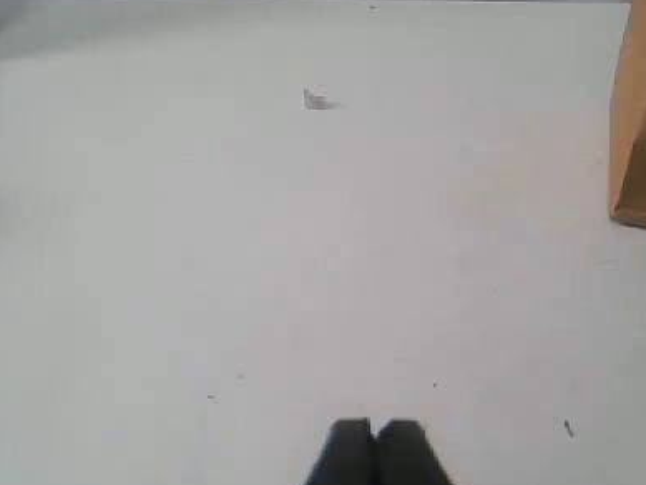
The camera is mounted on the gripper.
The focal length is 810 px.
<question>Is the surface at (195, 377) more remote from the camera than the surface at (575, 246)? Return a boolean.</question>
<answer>False</answer>
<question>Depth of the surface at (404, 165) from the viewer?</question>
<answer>About 475mm</answer>
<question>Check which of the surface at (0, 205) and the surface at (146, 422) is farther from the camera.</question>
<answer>The surface at (0, 205)</answer>
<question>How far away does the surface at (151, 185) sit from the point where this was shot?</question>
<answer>About 453mm</answer>
